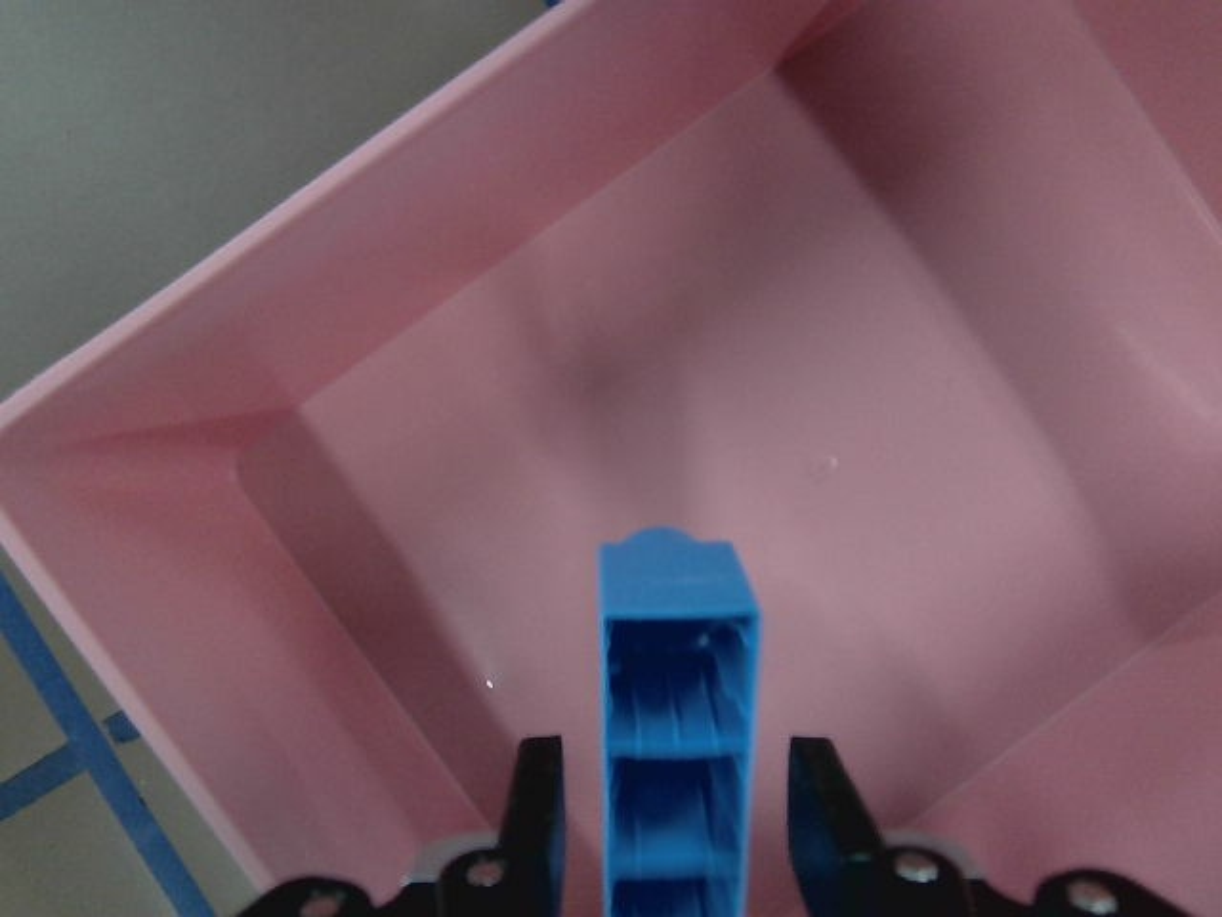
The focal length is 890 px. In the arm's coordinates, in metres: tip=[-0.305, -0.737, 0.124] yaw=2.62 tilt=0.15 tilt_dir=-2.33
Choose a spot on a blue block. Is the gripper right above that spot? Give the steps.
Blue block: at (680, 616)
Spot straight below the gripper: (680, 765)
Offset right in the picture ≈ 0.002 m
Offset up in the picture ≈ 0.027 m
Picture right, in the arm's axes = (cos(yaw), sin(yaw)) = (cos(2.62), sin(2.62)) = (-0.867, 0.498)
Picture up, in the arm's axes = (-sin(yaw), cos(yaw)) = (-0.498, -0.867)
Move = offset right × picture right + offset up × picture up = 0.002 × (-0.867, 0.498) + 0.027 × (-0.498, -0.867) = (-0.015, -0.022) m
New position = tip + move = (-0.305, -0.737) + (-0.015, -0.022) = (-0.320, -0.759) m
Distance to move = √((-0.015)² + (-0.022)²) = 0.027 m
Lined up (within 0.02 m)? 0.027 ≥ 0.02, so no
